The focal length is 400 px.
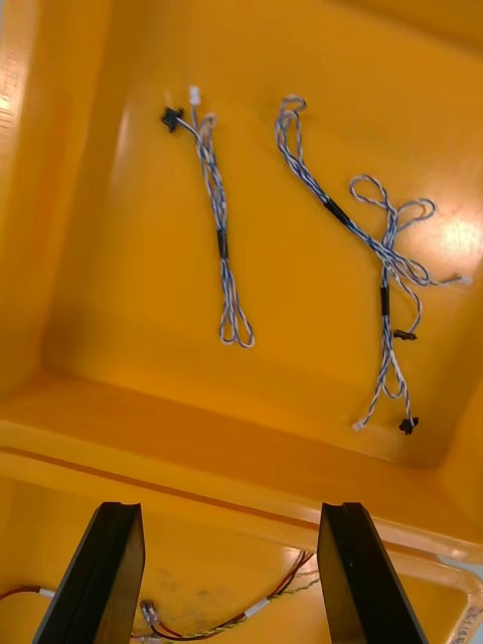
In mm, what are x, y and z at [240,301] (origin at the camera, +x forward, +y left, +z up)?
(263, -5, 13)

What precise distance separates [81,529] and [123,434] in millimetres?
129

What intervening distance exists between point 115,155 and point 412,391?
253mm

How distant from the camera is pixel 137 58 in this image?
0.751 feet

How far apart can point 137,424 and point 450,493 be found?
22.0 centimetres

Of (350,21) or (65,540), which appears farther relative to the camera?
(65,540)

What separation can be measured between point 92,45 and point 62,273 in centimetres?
13.1

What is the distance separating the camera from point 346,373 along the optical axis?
0.905ft

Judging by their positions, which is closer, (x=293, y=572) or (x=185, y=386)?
(x=185, y=386)

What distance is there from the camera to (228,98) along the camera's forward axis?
0.235 metres

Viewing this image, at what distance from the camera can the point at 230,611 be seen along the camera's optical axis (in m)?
0.322

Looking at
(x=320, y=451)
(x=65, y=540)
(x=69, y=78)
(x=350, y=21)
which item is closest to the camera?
(x=69, y=78)

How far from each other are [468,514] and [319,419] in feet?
0.366

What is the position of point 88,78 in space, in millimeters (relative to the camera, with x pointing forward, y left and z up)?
(218, 80, 135)

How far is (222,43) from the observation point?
22.8 centimetres

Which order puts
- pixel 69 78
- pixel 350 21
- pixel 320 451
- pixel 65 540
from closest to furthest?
1. pixel 69 78
2. pixel 350 21
3. pixel 320 451
4. pixel 65 540

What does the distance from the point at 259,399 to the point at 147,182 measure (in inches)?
6.36

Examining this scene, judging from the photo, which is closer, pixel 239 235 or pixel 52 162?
pixel 52 162

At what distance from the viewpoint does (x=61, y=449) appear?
0.708 feet

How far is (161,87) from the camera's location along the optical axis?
233 millimetres

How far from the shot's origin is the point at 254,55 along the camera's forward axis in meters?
0.230

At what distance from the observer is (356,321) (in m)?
0.267

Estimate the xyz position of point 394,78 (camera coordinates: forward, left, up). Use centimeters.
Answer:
(23.4, -9.6, 14.5)
